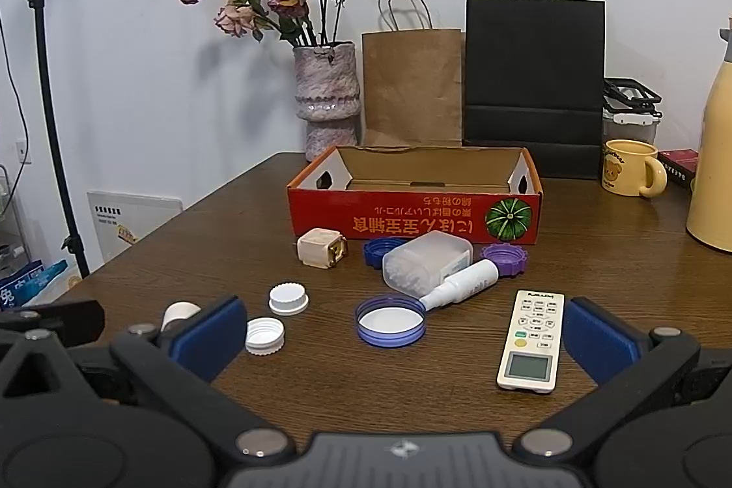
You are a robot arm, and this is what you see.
Operator: How wide is the beige cube from the gripper's point of view?
[A] 61 millimetres
[B] 206 millimetres
[C] 112 millimetres
Robot: [A] 61 millimetres
Operator: What's the range from the camera to the open red cardboard box?
[A] 131 millimetres
[B] 619 millimetres
[C] 1347 millimetres
[D] 284 millimetres
Robot: [B] 619 millimetres
Operator: How far off is the beige cube from whoever took this picture?
[A] 165 millimetres
[B] 304 millimetres
[C] 560 millimetres
[D] 1033 millimetres
Robot: [C] 560 millimetres
Operator: need distance the small white bottle at x=464, y=284 to the large purple lid at x=391, y=320
[A] 56 millimetres
[B] 197 millimetres
[C] 85 millimetres
[D] 129 millimetres
Robot: [C] 85 millimetres
Operator: Of the large purple lid and the white remote, which one is farther from the camera?
[A] the large purple lid
[B] the white remote
Robot: [A] the large purple lid
Operator: How far is the small white bottle from where the picture was taken?
[A] 261 millimetres
[B] 487 millimetres
Robot: [B] 487 millimetres
